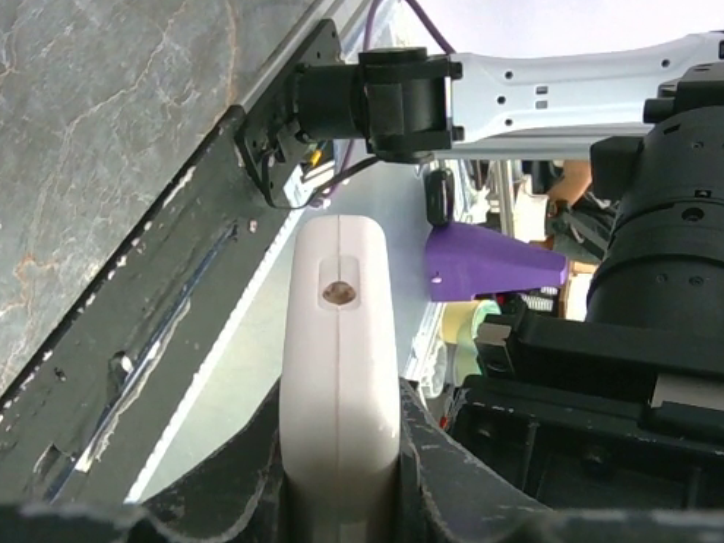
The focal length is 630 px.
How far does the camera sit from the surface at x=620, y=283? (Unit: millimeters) Estimated at 191 millimeters.
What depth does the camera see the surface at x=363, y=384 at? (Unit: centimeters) 9.0 centimeters from the camera.
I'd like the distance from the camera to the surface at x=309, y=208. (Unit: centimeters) I'd estimate 60.7 centimeters.
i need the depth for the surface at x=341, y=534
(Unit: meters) That's 0.093 meters.
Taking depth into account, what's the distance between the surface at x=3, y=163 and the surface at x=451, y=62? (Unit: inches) 12.3 inches
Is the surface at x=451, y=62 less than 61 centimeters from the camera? Yes.
